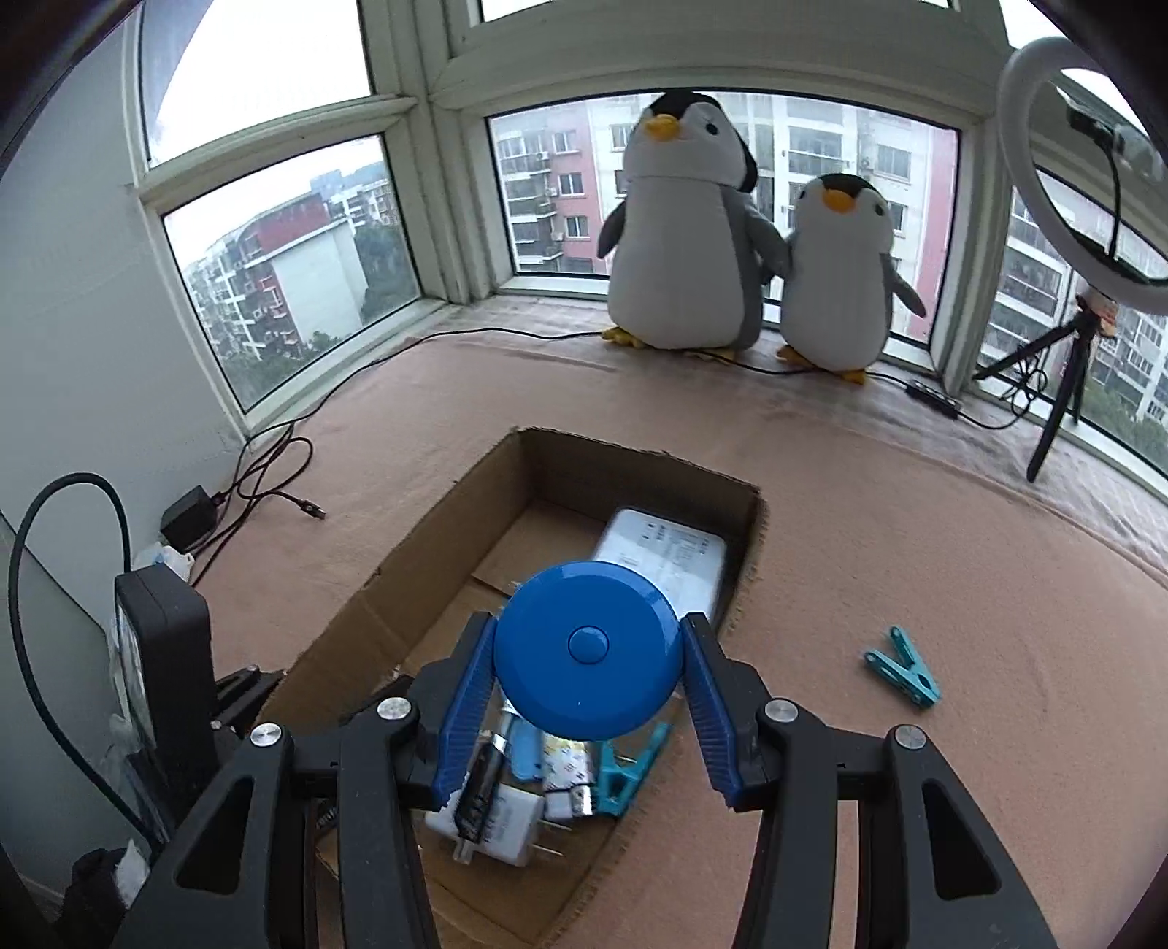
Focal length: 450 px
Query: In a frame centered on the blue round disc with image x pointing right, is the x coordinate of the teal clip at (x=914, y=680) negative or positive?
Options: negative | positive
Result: positive
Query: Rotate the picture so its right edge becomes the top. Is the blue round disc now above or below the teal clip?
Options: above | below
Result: below
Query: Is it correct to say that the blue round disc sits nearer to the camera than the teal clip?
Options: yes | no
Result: yes
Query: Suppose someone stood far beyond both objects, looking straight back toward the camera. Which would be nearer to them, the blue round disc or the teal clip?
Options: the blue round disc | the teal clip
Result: the teal clip
